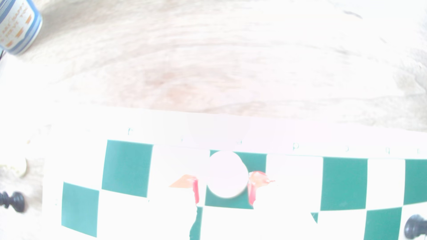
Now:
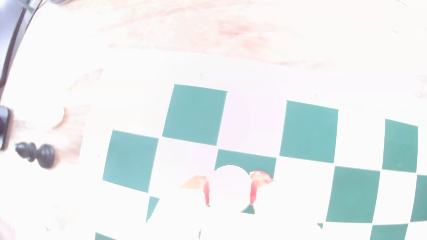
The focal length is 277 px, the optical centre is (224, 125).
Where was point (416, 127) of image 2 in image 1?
[364, 159]
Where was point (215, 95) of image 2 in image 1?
[142, 149]
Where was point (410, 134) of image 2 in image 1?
[355, 168]
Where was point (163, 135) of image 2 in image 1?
[102, 188]
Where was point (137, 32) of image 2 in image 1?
[76, 86]
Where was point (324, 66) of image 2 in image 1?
[250, 108]
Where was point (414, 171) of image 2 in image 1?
[361, 205]
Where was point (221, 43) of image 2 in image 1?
[147, 94]
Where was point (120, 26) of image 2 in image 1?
[63, 80]
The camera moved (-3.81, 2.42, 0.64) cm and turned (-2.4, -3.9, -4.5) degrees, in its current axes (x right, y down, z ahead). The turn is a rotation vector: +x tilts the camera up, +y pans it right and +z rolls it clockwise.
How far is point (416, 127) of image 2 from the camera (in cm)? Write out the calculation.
Match in image 1: (364, 159)
Lens distortion: too large to triangulate
Depth ≈ 16.0 cm
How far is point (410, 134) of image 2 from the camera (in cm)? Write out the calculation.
Match in image 1: (355, 168)
Lens distortion: too large to triangulate
Depth ≈ 15.9 cm
